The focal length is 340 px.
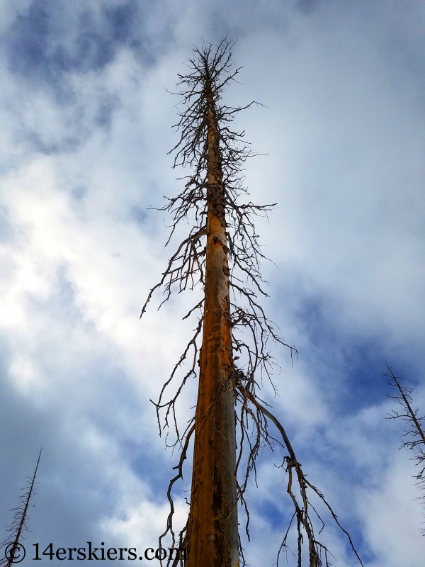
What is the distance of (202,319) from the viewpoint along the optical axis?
3.58 meters

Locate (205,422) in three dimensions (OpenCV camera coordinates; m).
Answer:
(-0.06, 1.09, 2.65)

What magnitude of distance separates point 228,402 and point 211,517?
80cm

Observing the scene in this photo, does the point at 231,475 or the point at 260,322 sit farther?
the point at 260,322

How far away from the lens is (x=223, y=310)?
135 inches

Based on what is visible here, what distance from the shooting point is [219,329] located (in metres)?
3.24

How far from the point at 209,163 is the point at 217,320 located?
2875 millimetres

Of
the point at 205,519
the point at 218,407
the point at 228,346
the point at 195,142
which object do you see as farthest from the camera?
the point at 195,142

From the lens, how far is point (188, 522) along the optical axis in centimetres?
258

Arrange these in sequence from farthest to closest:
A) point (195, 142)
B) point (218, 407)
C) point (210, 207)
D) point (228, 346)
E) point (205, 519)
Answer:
point (195, 142) > point (210, 207) > point (228, 346) > point (218, 407) > point (205, 519)

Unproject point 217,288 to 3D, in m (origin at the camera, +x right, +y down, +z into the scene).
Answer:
(0.06, 0.06, 3.61)

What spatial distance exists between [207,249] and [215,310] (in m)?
0.97

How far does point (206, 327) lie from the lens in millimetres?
3354

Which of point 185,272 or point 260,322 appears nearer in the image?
point 260,322

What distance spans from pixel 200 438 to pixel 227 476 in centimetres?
35

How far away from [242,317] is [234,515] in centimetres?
169

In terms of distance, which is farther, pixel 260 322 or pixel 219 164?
pixel 219 164

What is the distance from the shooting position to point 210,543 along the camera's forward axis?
214cm

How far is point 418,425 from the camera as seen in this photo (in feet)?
47.9

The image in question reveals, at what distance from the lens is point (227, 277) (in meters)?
3.85

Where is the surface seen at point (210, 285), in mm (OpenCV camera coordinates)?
(-19, 27, 3654)

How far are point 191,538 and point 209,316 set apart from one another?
1.79 m

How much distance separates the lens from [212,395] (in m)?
2.80
